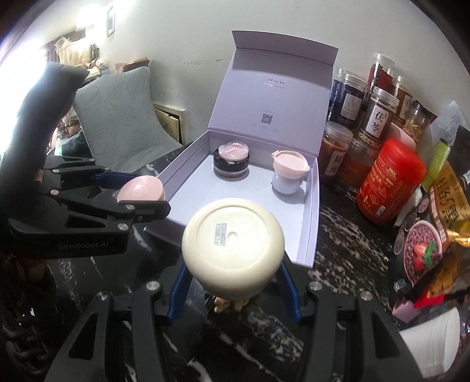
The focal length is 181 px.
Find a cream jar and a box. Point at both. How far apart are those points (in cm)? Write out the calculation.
Cream jar: pixel (233, 246), depth: about 8.1 cm
Box: pixel (311, 223), depth: about 22.3 cm
Difference in the image plane: about 10.3 cm
Depth difference = 22.3 - 8.1 = 14.2 cm
Distance = sqrt(difference in the image plane^2 + depth difference^2) = sqrt(10.3^2 + 14.2^2) = 17.5 cm
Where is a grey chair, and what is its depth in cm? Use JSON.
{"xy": [117, 117], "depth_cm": 64.4}
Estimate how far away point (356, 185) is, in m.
0.316
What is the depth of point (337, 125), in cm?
28.5
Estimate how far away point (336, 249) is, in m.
0.241
